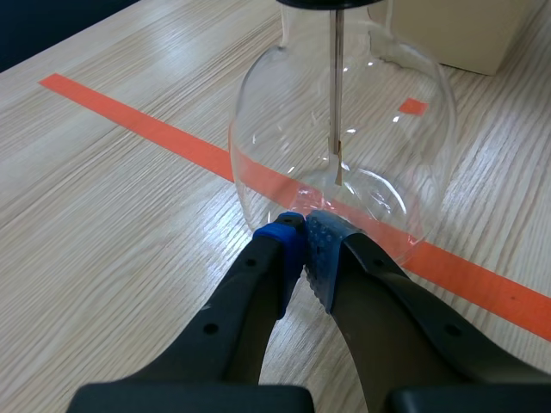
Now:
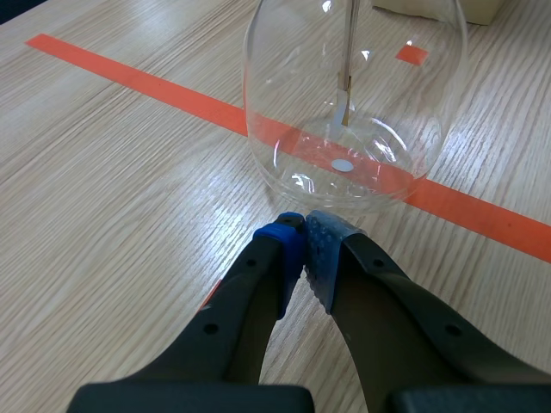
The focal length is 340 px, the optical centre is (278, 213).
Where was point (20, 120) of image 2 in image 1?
[25, 161]
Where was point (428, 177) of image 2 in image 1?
[427, 240]
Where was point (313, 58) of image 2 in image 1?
[316, 105]
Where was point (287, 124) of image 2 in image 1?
[285, 175]
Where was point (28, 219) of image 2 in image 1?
[22, 268]
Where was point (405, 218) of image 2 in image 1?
hidden
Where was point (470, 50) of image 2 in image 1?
[475, 102]
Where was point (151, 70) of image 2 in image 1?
[155, 114]
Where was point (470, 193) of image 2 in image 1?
[471, 259]
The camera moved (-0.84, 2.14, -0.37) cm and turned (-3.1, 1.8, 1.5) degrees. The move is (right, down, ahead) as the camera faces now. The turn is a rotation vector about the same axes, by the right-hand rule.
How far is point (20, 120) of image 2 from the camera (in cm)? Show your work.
In image 1: (25, 161)
Lens distortion: small
Corrected for the turn = (25, 161) rotated by (3.1, -1.8, -1.5) degrees = (4, 148)
Disparity in y = 148 - 120 = 28 px
Pixels from centre = 148 - 213 = -65 px
Depth = (focal length * move down - pixels from centre * move ahead) / disparity = (340 * 2.14 - (-65) * (-0.37)) / 28 = (727.6 - 24.05) / 28 = 703.55 / 28 = 25.1 cm
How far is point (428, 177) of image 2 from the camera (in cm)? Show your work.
In image 1: (427, 240)
Lens distortion: small
Corrected for the turn = (427, 240) rotated by (3.1, -1.8, -1.5) degrees = (414, 218)
Disparity in y = 218 - 177 = 41 px
Pixels from centre = 218 - 213 = 5 px
Depth = (focal length * move down - pixels from centre * move ahead) / disparity = (340 * 2.14 - 5 * (-0.37)) / 41 = (727.6 - (-1.85)) / 41 = 729.45 / 41 = 17.8 cm
